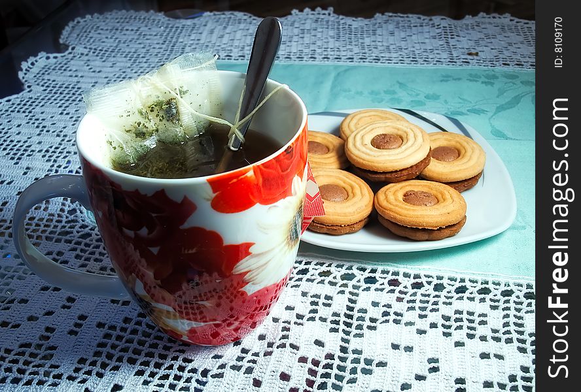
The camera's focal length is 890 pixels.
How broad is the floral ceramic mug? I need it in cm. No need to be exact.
About 12 cm across.
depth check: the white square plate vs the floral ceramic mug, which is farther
the white square plate
